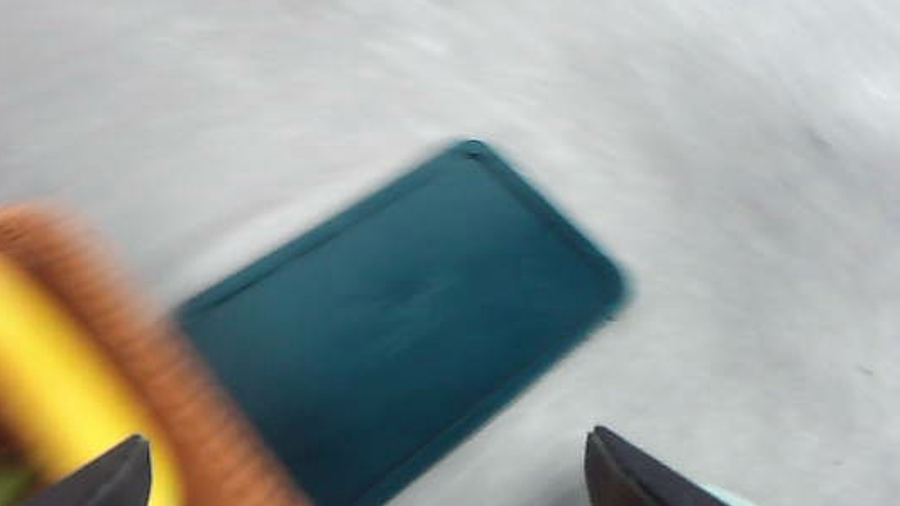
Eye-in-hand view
Which side edge of the image is the yellow banana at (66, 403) not close to, left or right?
Right
Suppose a hand presses on the camera-view left side of the yellow banana and shoves it sideways; will the yellow banana go away from the gripper or toward the gripper?
Toward the gripper
